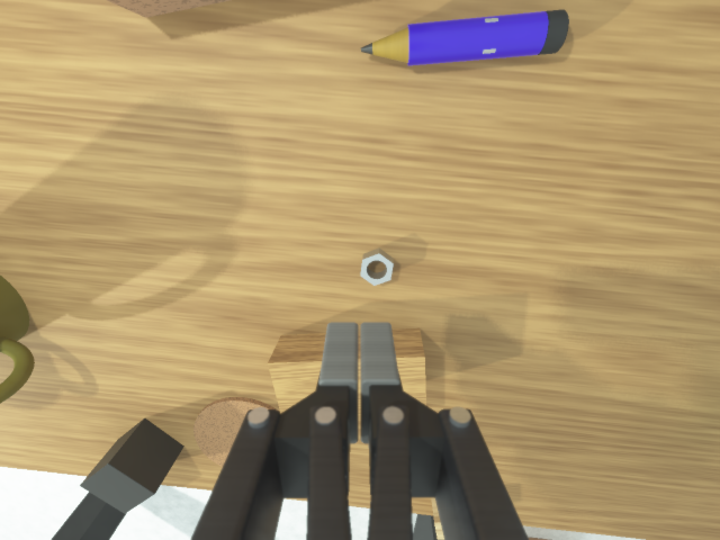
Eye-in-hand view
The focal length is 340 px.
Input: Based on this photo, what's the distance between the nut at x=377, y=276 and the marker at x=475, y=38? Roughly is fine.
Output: 0.13 meters
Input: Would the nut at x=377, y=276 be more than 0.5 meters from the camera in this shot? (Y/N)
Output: N
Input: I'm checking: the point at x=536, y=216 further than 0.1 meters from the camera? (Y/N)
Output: Y
